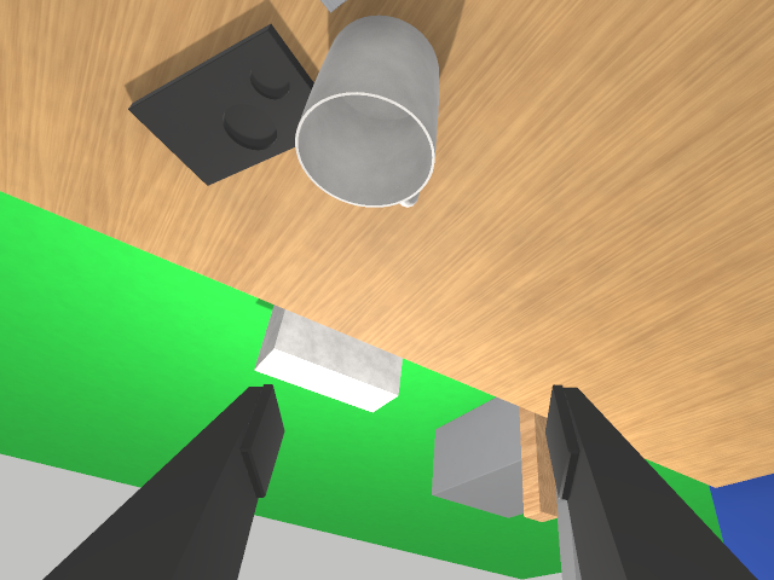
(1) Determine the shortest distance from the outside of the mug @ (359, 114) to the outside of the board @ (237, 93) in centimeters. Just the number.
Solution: 1.2
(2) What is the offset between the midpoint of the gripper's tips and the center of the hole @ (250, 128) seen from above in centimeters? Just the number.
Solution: 21.5
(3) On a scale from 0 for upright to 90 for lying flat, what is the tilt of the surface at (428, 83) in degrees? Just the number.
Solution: 2
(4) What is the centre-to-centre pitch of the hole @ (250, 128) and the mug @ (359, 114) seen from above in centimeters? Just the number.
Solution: 12.2
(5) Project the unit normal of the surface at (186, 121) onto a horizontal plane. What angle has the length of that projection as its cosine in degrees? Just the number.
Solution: 90
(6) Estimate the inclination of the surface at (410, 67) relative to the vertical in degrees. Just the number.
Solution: 1
